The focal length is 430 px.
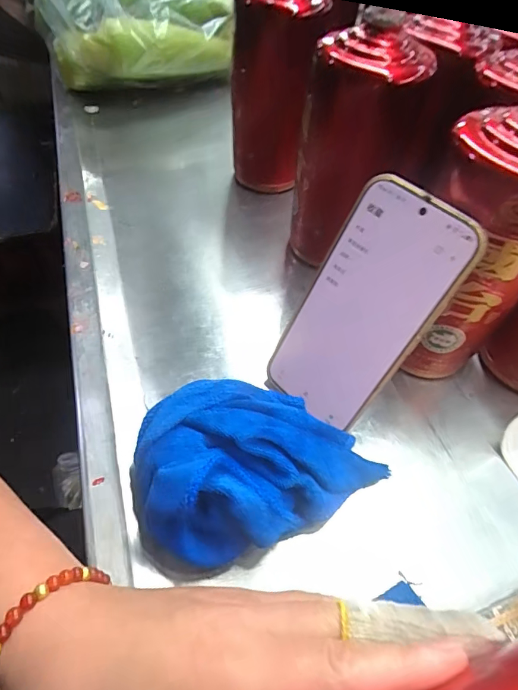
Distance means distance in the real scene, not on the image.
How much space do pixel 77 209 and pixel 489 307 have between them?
390mm

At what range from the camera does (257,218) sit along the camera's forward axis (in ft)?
1.464

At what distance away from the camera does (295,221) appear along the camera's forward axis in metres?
0.390

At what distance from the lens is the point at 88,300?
360 mm

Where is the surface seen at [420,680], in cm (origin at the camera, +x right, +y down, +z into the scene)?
(5.4, 11.3, 14.5)

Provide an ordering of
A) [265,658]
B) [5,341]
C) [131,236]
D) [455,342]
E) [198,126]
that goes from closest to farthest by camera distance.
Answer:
[265,658], [455,342], [131,236], [198,126], [5,341]

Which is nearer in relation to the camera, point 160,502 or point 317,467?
point 160,502

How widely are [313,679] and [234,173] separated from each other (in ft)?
1.490

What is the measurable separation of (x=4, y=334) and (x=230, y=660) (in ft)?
3.751

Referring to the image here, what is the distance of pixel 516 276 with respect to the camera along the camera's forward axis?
9.27 inches

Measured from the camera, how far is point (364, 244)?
252 mm

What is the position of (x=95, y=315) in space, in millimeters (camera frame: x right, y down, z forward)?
(-132, -24, 350)

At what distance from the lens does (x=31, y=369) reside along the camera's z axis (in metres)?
1.123

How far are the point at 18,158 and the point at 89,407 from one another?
1.125 metres

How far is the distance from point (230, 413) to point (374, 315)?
0.340 ft

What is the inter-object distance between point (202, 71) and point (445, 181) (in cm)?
42.4

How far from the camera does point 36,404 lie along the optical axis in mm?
1149

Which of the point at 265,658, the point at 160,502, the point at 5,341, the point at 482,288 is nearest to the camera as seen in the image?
the point at 265,658

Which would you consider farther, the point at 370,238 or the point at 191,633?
the point at 370,238

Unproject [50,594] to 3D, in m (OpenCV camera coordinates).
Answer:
(-0.087, 0.104, 0.181)

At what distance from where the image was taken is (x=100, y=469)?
27.3 centimetres

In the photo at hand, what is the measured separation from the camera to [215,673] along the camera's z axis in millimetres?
144
